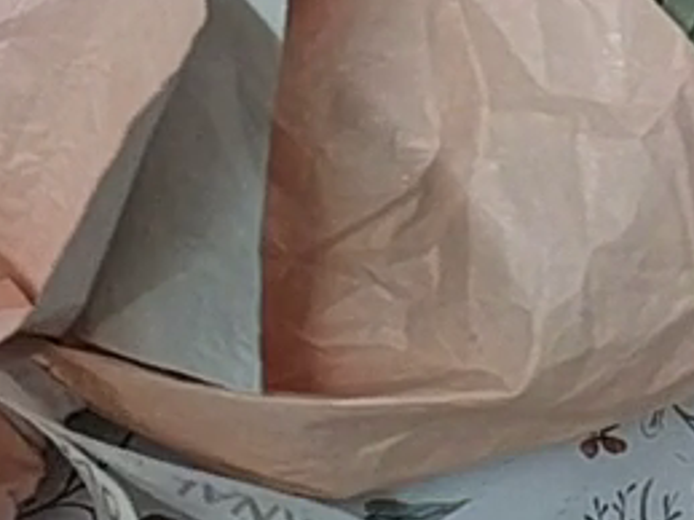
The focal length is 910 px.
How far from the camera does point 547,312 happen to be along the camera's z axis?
156 mm

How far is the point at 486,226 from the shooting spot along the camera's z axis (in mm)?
162

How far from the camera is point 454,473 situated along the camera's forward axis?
228mm

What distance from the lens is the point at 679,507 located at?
0.681 feet

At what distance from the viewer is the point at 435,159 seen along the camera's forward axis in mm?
167

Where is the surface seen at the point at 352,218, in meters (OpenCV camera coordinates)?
(0.001, -0.008, 0.173)

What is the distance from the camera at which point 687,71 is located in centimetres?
14.6

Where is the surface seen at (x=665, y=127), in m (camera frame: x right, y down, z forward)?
(0.055, -0.023, 0.149)

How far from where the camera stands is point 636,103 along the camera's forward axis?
0.487ft

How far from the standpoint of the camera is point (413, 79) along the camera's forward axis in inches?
6.58

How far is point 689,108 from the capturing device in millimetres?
148
